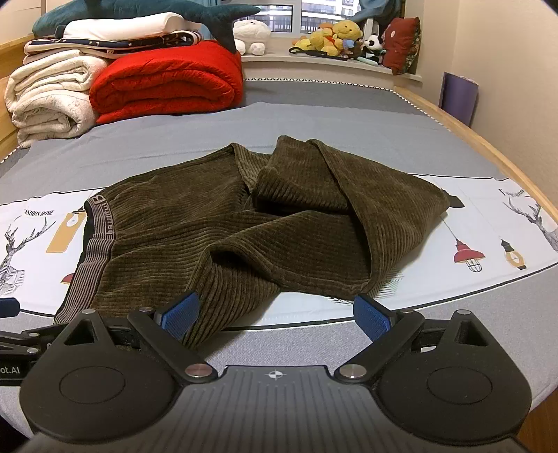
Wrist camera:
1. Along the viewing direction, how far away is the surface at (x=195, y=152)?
60.6 cm
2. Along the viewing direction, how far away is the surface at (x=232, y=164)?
54.4 cm
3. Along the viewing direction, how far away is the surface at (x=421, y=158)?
62.7 cm
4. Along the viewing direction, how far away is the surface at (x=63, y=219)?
41.6 cm
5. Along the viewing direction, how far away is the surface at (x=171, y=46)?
75.0 cm
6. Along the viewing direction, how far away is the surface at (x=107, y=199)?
41.5 cm
